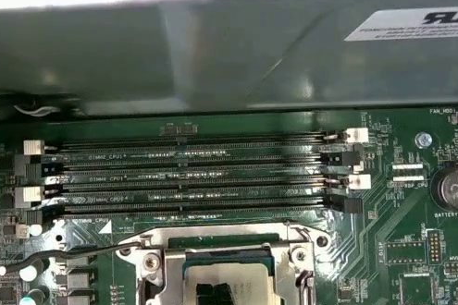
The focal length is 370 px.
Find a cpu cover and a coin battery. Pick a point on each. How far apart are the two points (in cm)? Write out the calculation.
Cpu cover: at (154, 278), depth ~ 17.1 cm
Coin battery: at (456, 187), depth ~ 17.1 cm
Difference across the image ~ 14.9 cm
Depth difference = 17.1 - 17.1 = 0.0 cm
Straight-line distance = sqrt(difference across the image**2 + depth difference**2) = sqrt(14.9**2 + 0.0**2) = 14.9 cm
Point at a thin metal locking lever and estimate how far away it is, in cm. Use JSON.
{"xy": [67, 250], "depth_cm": 17.6}
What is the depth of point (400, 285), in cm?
17.5
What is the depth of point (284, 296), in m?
0.17
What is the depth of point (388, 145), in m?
0.18
